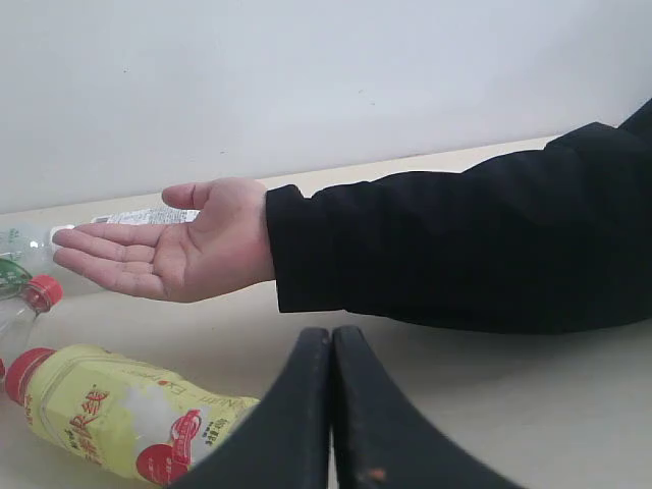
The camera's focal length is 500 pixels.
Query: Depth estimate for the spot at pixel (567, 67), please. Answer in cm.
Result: ~63.9 centimetres
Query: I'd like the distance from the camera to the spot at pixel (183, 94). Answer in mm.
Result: ~641 millimetres
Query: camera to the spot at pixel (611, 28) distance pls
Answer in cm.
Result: ~61.3 centimetres
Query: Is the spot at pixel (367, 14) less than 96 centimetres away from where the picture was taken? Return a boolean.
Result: true
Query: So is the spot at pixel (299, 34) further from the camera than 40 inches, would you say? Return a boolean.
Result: false
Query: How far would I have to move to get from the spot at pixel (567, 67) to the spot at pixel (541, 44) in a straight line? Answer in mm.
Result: ~50 millimetres
